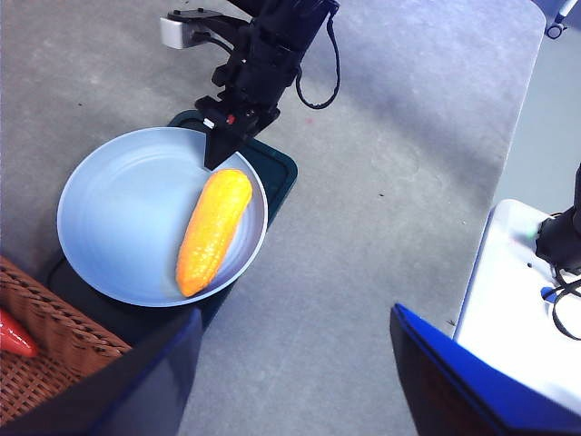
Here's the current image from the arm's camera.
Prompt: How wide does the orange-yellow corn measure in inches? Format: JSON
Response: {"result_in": 1.9}

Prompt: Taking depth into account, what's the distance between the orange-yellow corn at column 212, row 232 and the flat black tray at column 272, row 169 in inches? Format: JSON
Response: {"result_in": 4.7}

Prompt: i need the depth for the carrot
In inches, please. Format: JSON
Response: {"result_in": 13.5}

